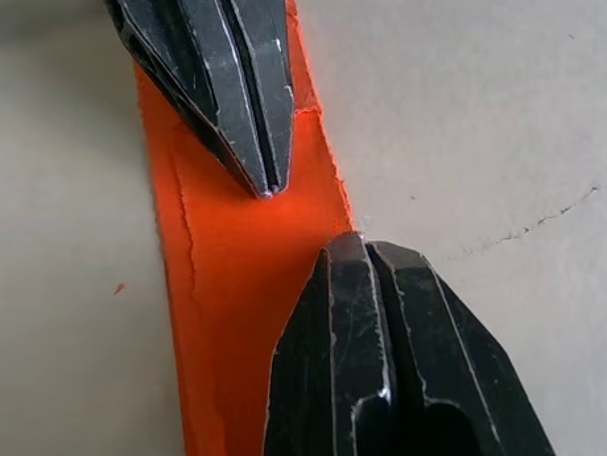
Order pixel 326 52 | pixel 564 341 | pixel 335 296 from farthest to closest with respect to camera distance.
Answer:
1. pixel 326 52
2. pixel 564 341
3. pixel 335 296

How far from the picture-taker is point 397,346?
0.220 ft

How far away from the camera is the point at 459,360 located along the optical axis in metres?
0.06

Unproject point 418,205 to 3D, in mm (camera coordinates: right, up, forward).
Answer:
(25, 5, 111)

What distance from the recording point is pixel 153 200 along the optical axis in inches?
4.26

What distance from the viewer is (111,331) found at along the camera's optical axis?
0.321ft

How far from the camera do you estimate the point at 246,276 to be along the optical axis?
0.10m

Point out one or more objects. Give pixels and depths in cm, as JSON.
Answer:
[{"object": "paper", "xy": [207, 275], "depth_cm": 10.3}]

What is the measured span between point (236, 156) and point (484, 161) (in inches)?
2.23

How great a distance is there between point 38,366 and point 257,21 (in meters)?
0.07

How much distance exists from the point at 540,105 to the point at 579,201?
26 mm

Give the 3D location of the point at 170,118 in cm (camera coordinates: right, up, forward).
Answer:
(-2.9, 2.4, 11.5)

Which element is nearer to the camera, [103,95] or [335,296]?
[335,296]

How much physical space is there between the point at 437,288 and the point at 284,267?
0.121 ft

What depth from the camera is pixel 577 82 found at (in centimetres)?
12.7

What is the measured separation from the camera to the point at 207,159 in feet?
0.37

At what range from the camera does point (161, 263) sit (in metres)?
0.10
